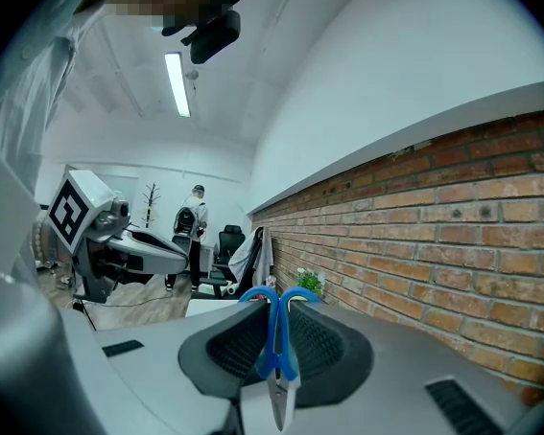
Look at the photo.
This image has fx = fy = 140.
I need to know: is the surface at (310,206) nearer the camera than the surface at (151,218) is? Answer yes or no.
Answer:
Yes.
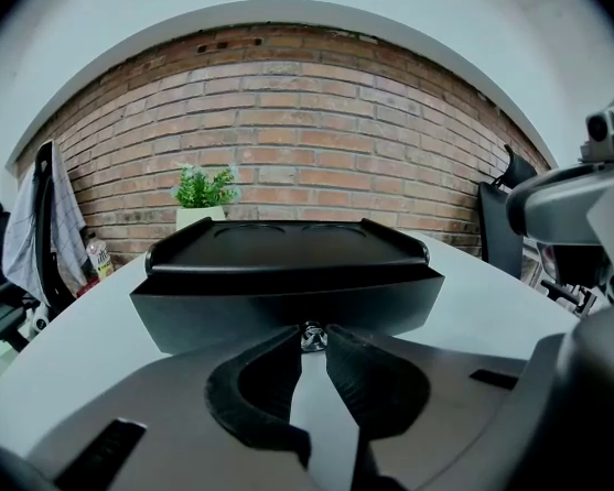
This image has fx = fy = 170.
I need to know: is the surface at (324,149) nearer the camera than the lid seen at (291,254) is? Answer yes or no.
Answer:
No.
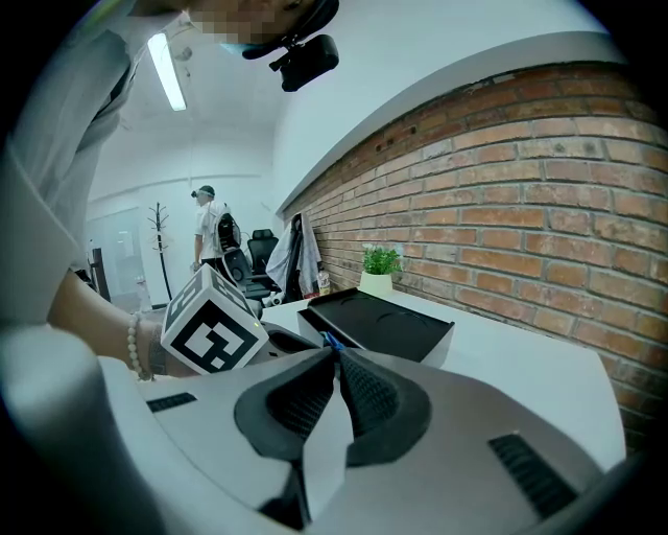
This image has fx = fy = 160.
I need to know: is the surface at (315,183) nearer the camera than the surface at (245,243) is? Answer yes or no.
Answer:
Yes.
